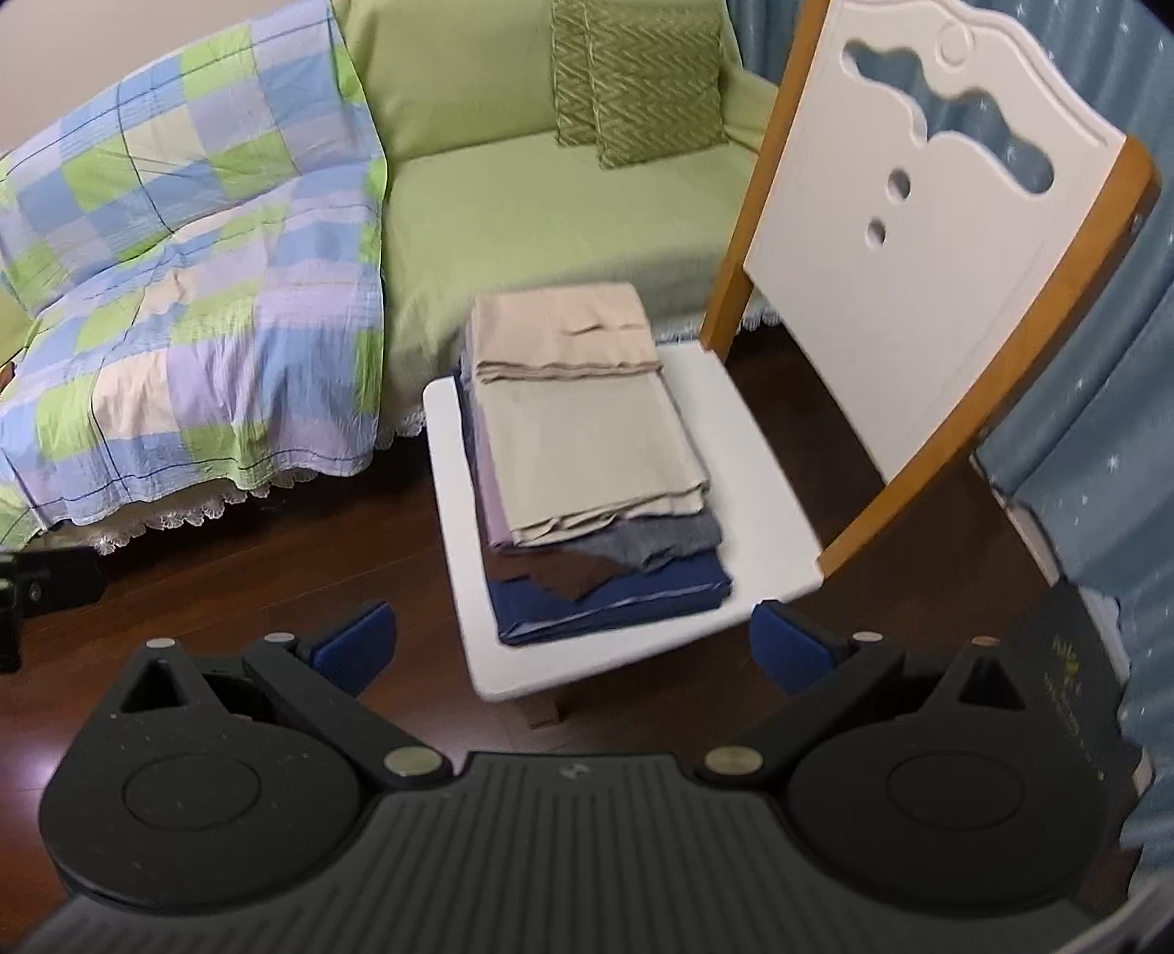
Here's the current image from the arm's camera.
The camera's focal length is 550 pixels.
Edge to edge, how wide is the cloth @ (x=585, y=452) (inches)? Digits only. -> 6.5
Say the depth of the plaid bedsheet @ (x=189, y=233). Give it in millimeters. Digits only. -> 867
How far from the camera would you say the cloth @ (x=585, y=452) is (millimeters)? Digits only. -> 446
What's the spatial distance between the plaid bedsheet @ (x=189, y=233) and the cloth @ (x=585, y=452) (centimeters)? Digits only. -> 108.1
